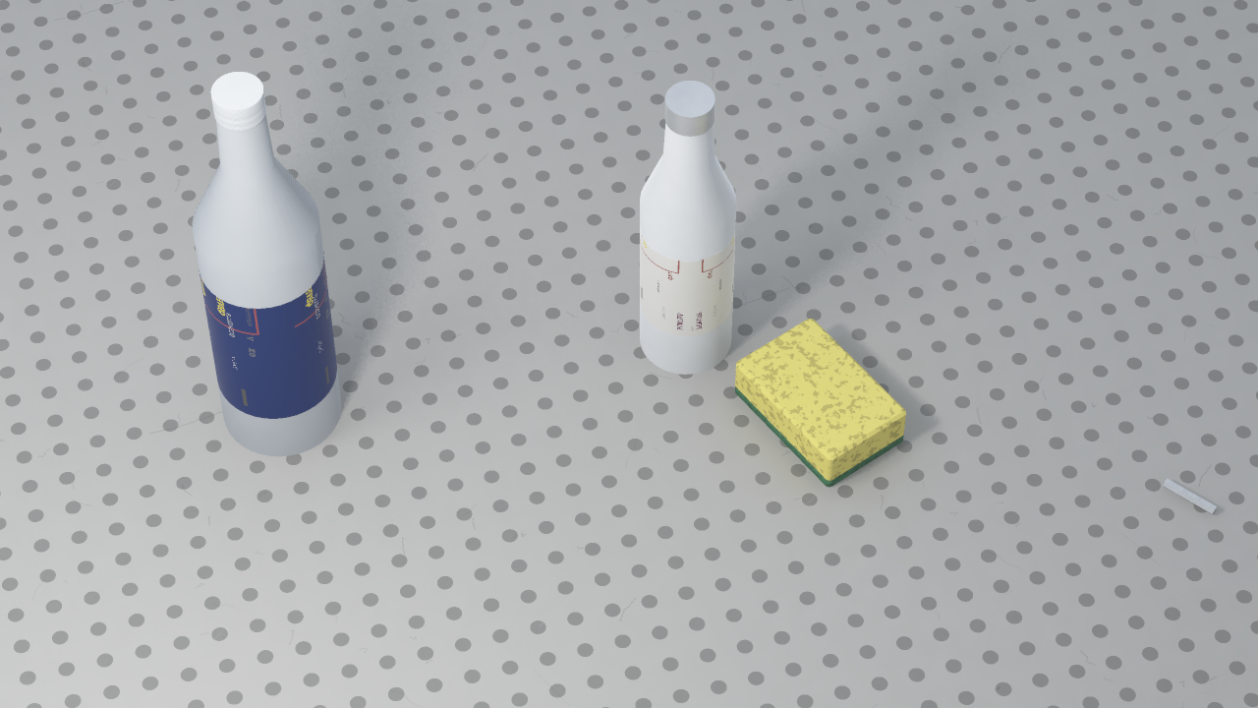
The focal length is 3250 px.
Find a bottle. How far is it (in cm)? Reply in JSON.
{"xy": [687, 241], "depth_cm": 200.4}
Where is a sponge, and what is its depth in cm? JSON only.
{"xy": [820, 402], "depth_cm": 205.6}
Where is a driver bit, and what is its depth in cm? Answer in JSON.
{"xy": [1189, 497], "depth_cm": 204.3}
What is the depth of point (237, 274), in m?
1.928
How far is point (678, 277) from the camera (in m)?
2.033
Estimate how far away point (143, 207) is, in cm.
219.8
